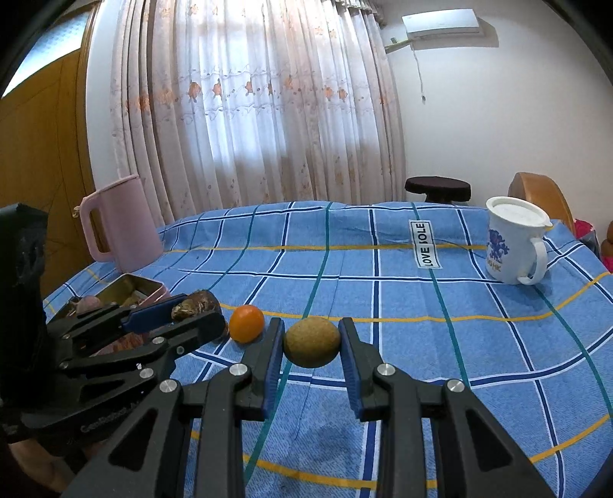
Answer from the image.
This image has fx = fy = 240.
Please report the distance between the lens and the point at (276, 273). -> 34.0 centimeters
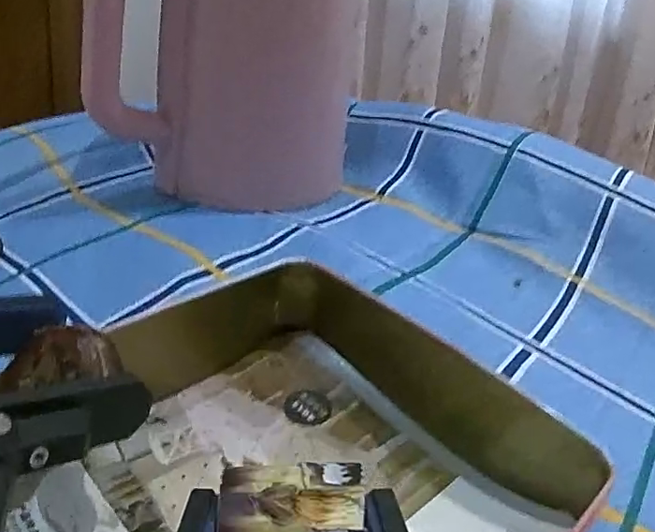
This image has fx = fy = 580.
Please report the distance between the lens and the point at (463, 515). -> 18.1 centimeters
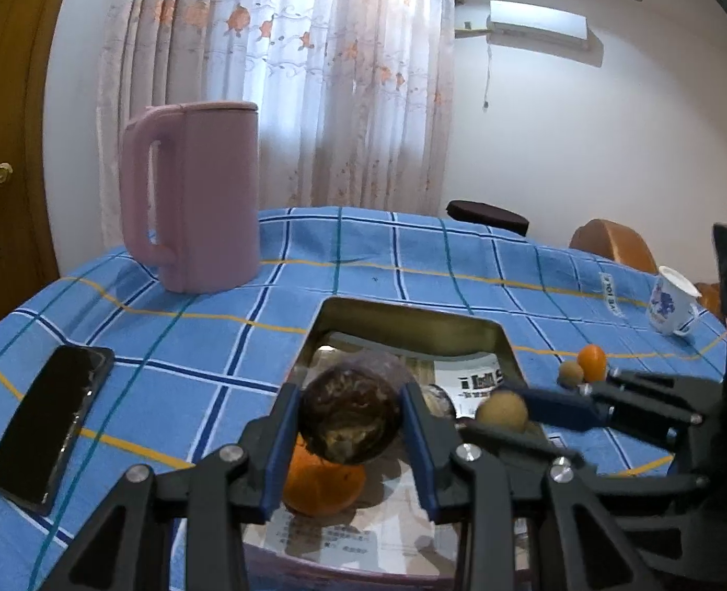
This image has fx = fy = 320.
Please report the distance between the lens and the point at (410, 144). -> 197.6 centimeters
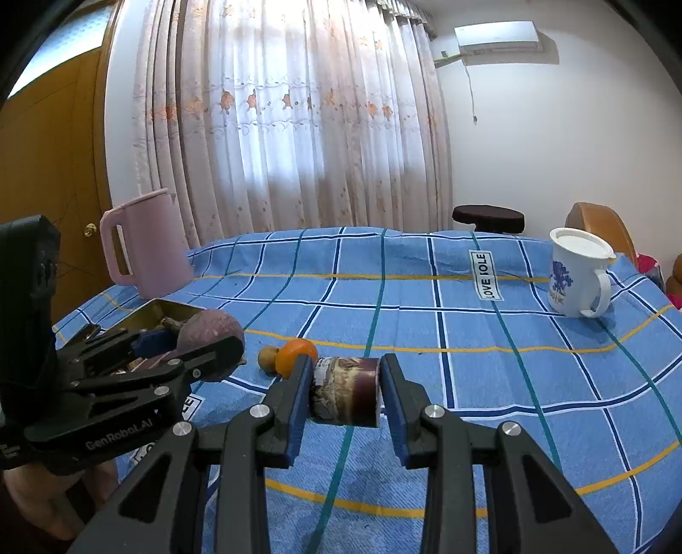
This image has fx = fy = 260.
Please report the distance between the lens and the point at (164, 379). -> 9.6 centimeters
